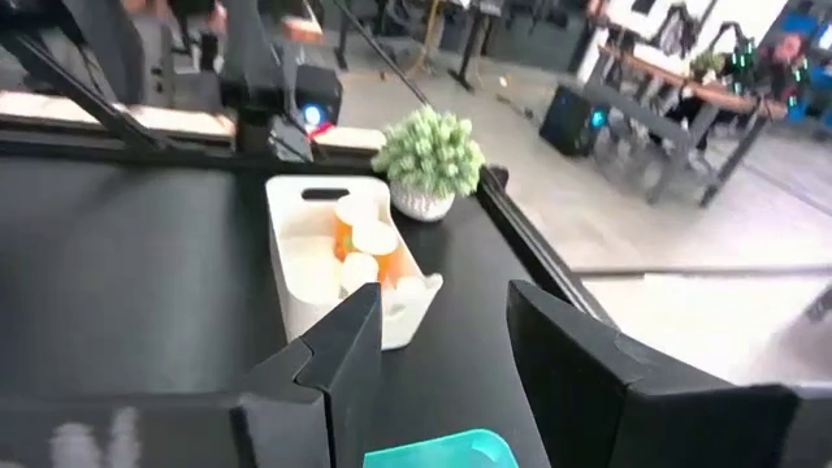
Of the white bin near <304, 261> and the teal bin near <475, 449>, the fingertips are closer to the teal bin.
